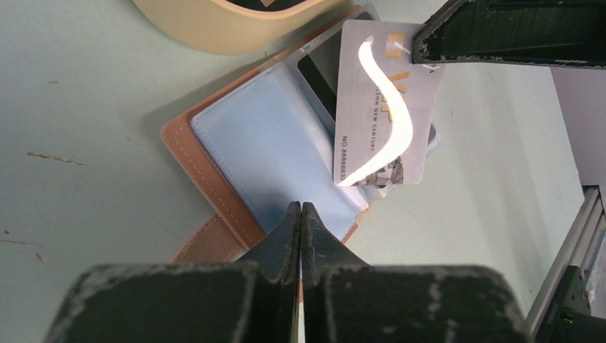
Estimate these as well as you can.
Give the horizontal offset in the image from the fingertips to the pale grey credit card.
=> Roughly 3.2 cm to the right for the pale grey credit card.
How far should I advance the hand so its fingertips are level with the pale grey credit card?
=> 3.9 cm or so.
